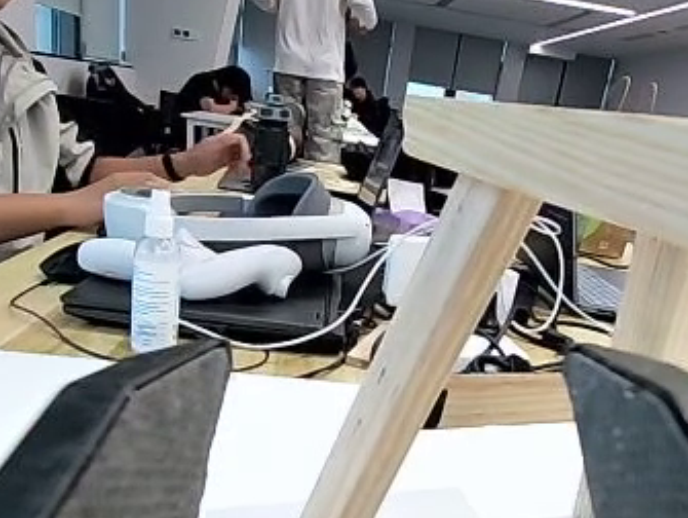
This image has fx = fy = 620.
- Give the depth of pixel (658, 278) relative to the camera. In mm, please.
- ~260 mm.
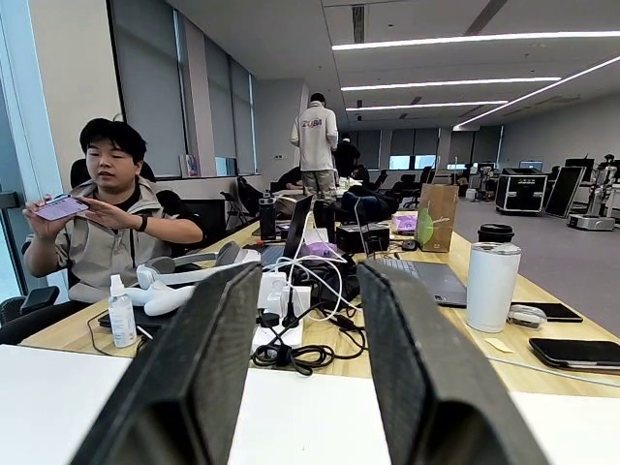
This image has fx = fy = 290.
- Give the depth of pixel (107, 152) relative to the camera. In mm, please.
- ~960 mm.
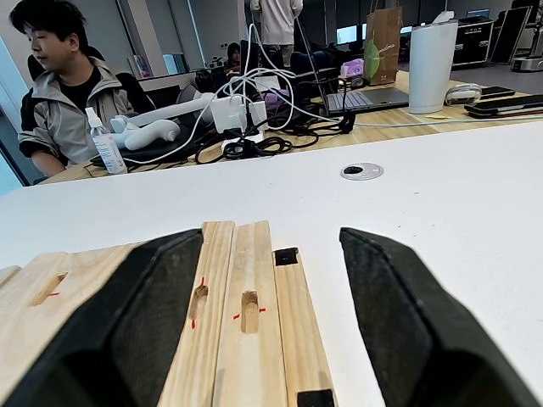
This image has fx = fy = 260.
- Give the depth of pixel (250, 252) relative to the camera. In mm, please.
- ~216 mm.
